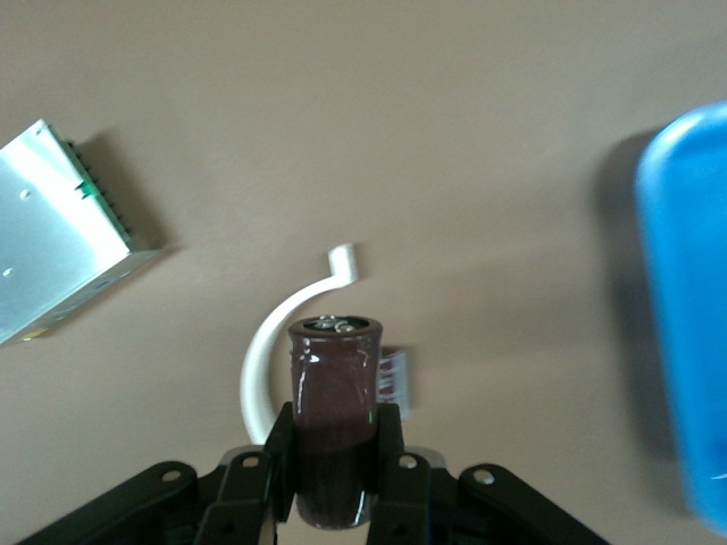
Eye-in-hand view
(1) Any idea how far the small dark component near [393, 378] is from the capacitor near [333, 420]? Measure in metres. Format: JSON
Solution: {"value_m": 0.158}
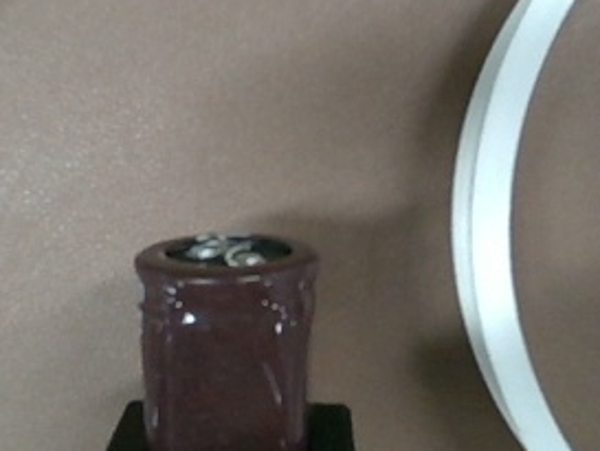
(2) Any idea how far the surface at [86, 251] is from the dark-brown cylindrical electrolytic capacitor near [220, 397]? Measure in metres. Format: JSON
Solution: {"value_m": 0.064}
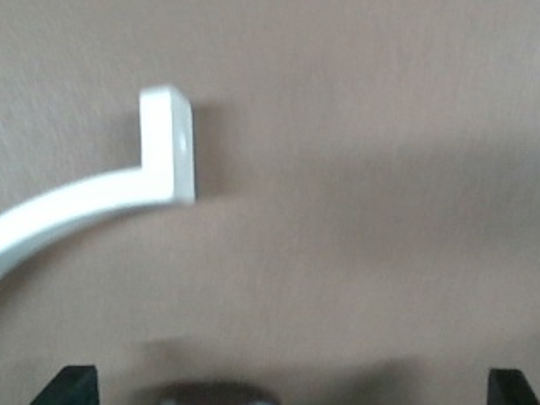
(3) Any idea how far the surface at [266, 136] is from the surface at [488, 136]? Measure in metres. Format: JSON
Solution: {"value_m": 0.059}
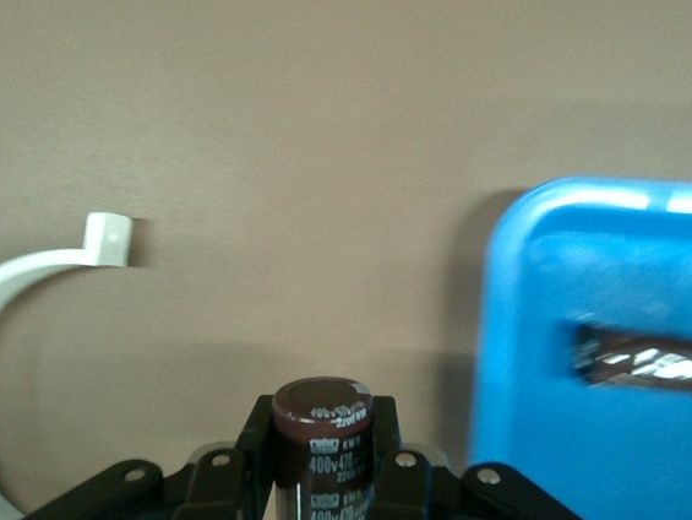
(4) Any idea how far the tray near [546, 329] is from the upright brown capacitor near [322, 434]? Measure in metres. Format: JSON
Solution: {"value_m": 0.153}
